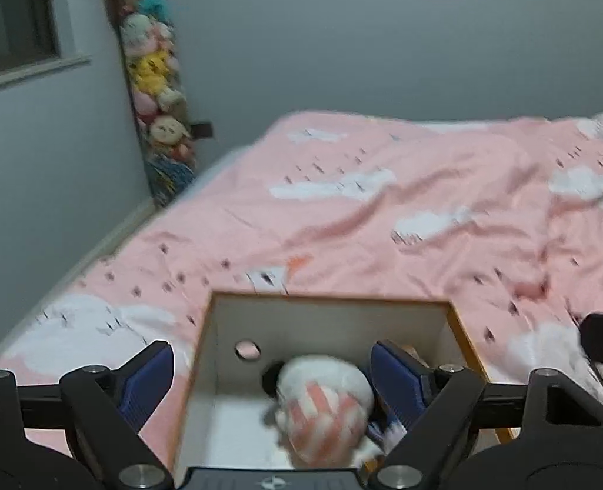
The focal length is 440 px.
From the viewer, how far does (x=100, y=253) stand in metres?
1.883

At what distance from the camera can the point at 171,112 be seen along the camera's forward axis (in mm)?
2103

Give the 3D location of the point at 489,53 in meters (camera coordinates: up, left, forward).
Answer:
(0.912, -0.918, 1.832)

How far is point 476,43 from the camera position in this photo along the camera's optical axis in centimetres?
182.2

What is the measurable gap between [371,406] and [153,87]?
2039 millimetres

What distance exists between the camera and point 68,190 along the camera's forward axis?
1.647 meters

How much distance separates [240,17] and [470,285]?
1.938 meters

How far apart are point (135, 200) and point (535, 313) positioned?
208.6cm

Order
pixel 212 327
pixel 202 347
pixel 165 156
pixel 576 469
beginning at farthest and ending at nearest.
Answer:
pixel 165 156 → pixel 212 327 → pixel 202 347 → pixel 576 469

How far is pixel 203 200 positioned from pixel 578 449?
0.763 metres

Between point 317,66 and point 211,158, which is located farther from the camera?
point 211,158

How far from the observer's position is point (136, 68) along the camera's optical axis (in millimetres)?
1950

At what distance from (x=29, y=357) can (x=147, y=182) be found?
2080 mm

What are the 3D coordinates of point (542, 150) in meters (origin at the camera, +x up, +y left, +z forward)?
(0.187, -0.487, 0.775)

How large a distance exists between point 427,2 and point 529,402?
2.147 m

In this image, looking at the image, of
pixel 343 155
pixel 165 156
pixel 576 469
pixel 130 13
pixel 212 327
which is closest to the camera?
pixel 576 469

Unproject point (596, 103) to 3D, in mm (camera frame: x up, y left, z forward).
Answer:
(722, -1536, 1807)

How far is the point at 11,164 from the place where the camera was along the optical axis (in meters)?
1.323

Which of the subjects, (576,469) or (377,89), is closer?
(576,469)

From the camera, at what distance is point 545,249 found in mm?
555

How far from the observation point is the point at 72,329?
0.394 metres

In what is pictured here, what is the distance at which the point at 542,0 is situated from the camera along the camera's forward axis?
1.652 m

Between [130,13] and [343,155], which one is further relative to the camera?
[130,13]
